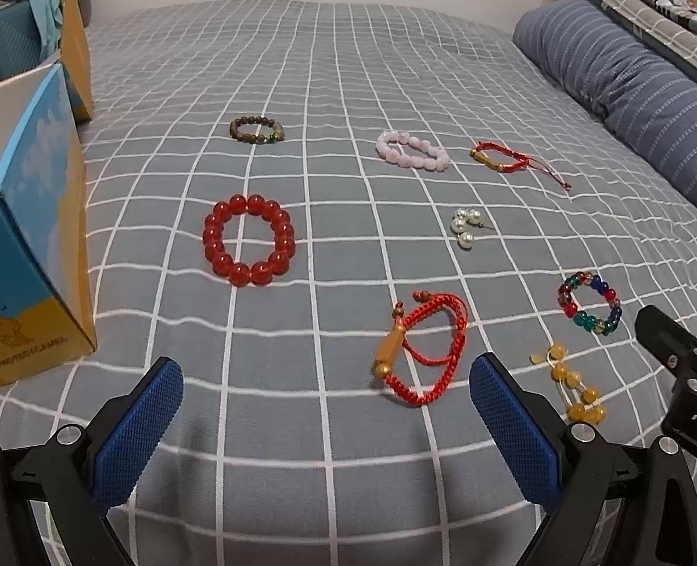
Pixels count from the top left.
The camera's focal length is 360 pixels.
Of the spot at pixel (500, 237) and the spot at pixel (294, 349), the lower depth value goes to the spot at pixel (294, 349).
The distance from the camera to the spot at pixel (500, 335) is 20cm.
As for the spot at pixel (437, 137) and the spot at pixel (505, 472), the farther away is the spot at pixel (437, 137).
